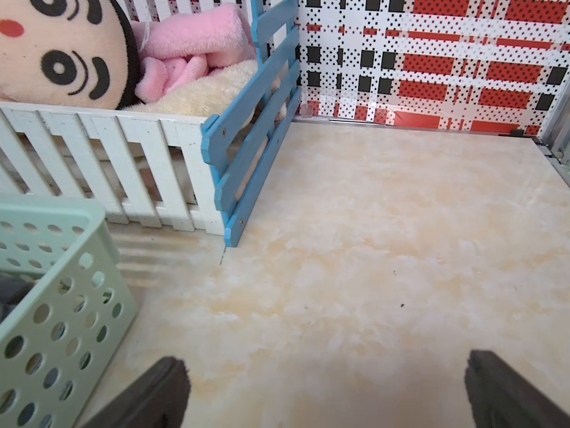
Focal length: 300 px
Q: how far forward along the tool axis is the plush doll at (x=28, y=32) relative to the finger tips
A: Looks like 17 cm.
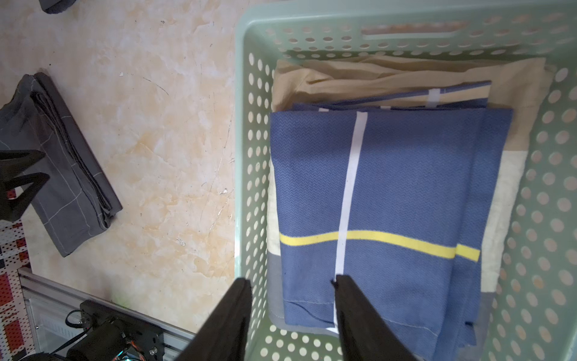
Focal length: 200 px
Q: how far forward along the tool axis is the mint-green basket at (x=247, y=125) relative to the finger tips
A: Looks like 11 cm.
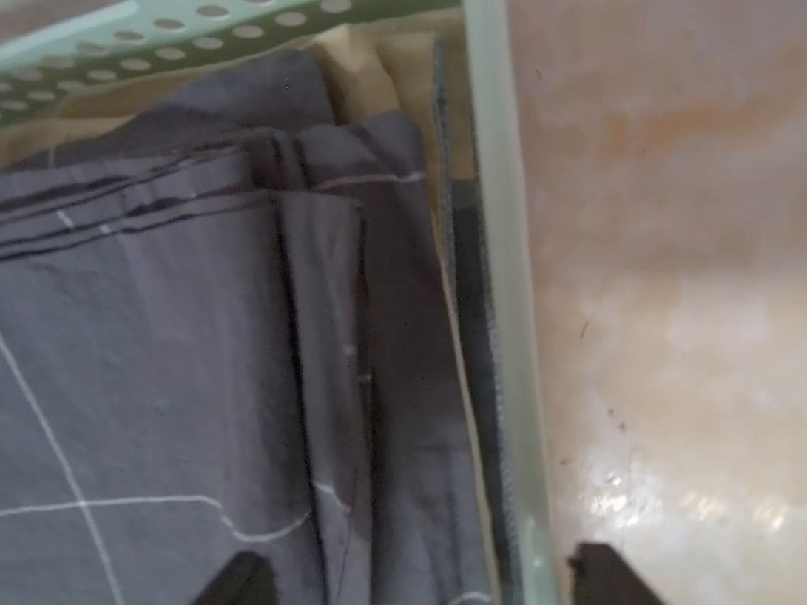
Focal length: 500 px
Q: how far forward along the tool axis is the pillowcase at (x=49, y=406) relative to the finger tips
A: Looks like 4 cm.
